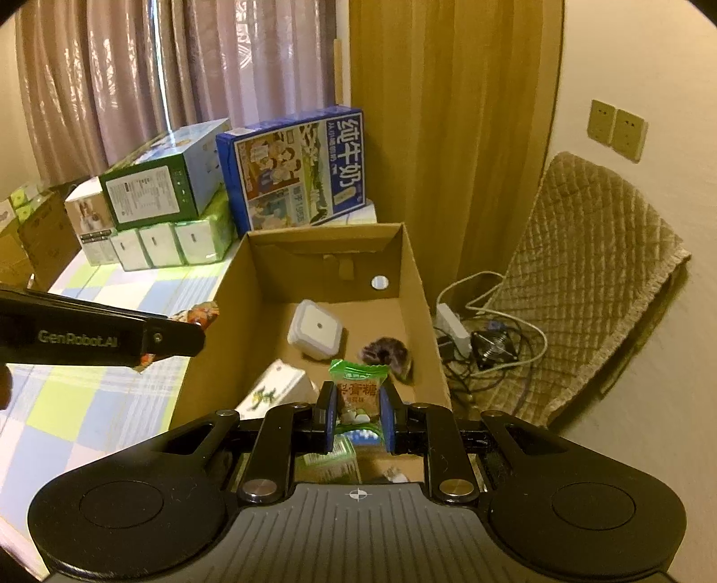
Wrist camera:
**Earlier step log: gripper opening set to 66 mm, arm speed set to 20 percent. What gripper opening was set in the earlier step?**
66 mm

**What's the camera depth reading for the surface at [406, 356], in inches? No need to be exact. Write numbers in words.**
fifteen inches

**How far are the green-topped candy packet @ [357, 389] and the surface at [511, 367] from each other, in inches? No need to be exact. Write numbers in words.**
thirty inches

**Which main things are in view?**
Gripper, open box, small packet, cartons, tissue packs, checked tablecloth, curtains, cables, quilted chair cover, wall plates

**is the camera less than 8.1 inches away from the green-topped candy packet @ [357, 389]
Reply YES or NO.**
YES

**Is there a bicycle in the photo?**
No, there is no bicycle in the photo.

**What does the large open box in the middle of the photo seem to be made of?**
It seems to be made of brown cardboard.

